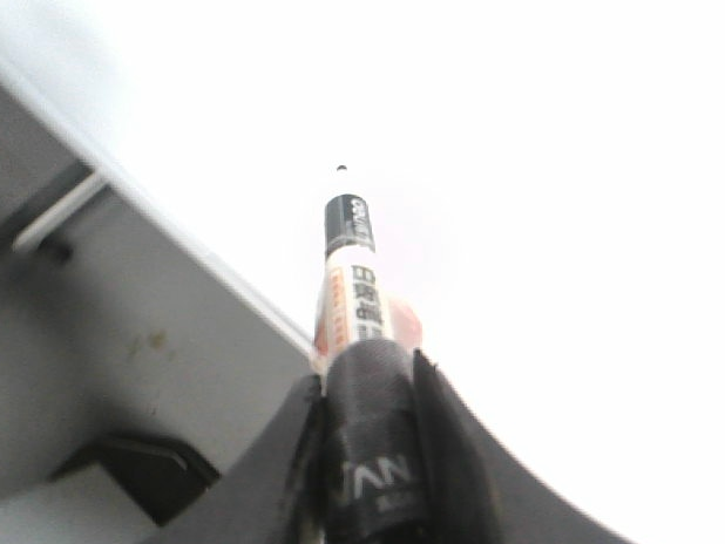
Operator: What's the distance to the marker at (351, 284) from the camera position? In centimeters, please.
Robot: 13.7
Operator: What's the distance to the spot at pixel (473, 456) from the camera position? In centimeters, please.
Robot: 7.8
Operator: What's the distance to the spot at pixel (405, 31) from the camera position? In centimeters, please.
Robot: 32.6
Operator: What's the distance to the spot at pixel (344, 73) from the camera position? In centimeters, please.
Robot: 35.9
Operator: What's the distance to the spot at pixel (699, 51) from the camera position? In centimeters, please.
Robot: 25.2
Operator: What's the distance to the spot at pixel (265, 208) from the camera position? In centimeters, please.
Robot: 44.5
